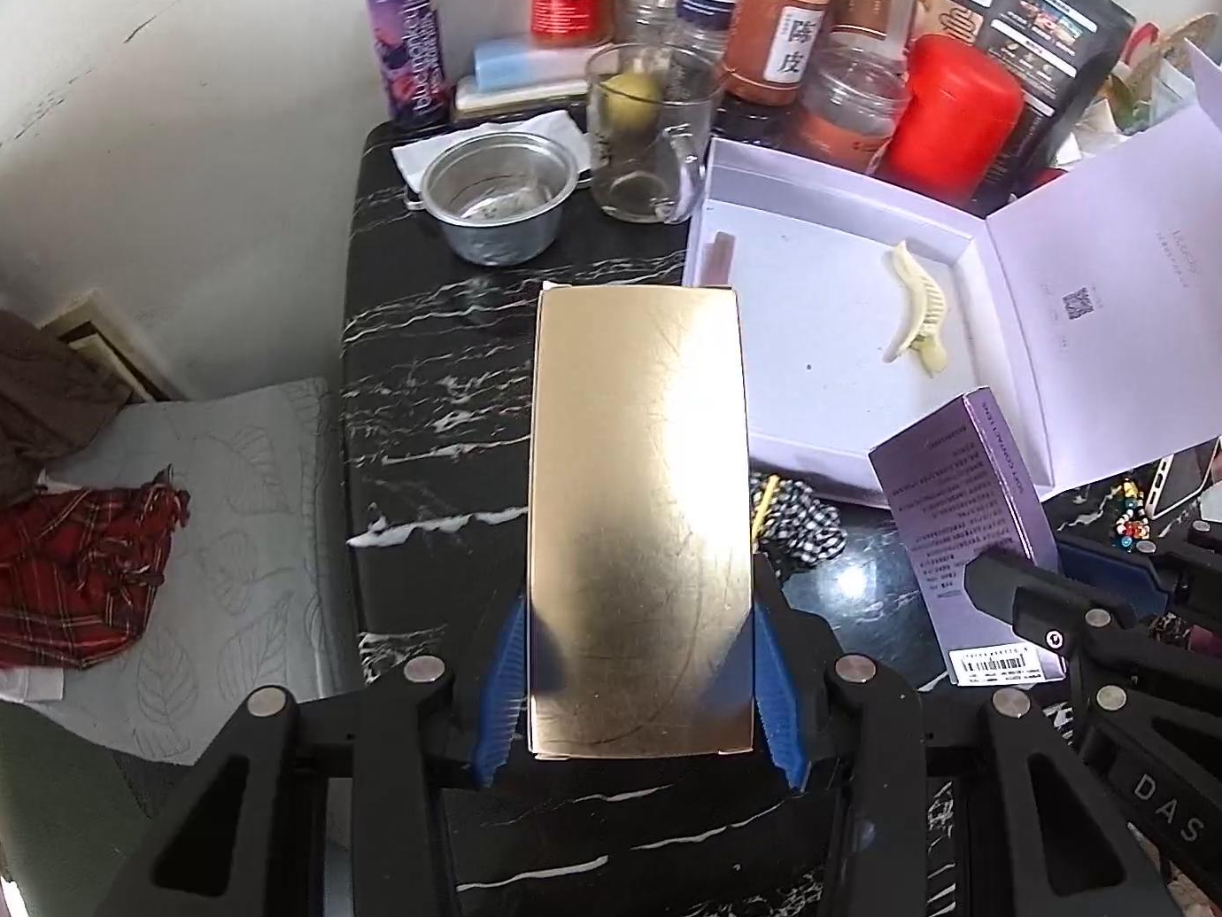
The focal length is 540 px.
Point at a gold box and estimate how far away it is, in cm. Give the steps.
Location: (638, 489)
Edge pixels: (529, 522), (748, 521)
Apparent span = √((748 - 529)² + (522 - 521)²) = 219 px
Actual span ≈ 4.2 cm
Depth = focal length × actual span / apparent span = 540 × 4.2 / 219 = 10.4 cm
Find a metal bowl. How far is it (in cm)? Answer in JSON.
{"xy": [495, 193], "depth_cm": 35.4}
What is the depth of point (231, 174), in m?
0.400
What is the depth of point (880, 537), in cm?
27.6
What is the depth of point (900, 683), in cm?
7.1
